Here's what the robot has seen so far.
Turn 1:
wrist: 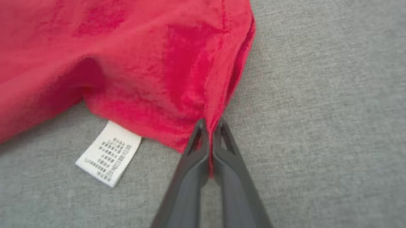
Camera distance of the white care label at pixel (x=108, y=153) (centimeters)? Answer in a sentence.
The distance from the camera to the white care label at pixel (x=108, y=153) is 11.3cm.
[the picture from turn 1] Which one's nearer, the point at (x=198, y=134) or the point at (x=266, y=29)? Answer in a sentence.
Of the point at (x=266, y=29) and the point at (x=198, y=134), the one nearer the lens is the point at (x=198, y=134).
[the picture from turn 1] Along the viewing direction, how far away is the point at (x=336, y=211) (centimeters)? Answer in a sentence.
In camera coordinates, the point at (x=336, y=211) has a depth of 8.5cm.
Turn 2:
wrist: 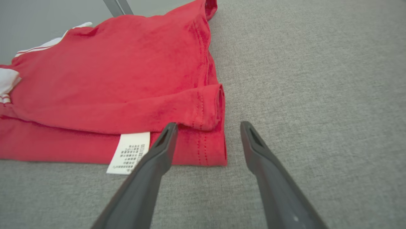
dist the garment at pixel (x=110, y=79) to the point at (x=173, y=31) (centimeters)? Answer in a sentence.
The segment joining the garment at pixel (x=110, y=79) and the point at (x=173, y=31) has a length of 9.1cm.
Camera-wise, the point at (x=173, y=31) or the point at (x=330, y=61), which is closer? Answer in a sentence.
Of the point at (x=330, y=61) and the point at (x=173, y=31), the one nearer the lens is the point at (x=330, y=61).
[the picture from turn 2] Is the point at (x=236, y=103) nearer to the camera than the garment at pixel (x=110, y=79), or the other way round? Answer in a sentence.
Weighing the garment at pixel (x=110, y=79) against the point at (x=236, y=103) for camera distance, the nearer is the point at (x=236, y=103).
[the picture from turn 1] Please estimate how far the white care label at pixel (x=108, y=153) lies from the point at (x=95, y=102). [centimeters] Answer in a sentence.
The vector from the white care label at pixel (x=108, y=153) to the point at (x=95, y=102) has a length of 3.3cm.
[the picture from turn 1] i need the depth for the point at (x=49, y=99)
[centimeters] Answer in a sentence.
From where the picture was taken, the point at (x=49, y=99) is about 12.0cm away.
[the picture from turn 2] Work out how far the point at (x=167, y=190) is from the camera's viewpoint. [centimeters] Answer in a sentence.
In camera coordinates, the point at (x=167, y=190) has a depth of 10.9cm.
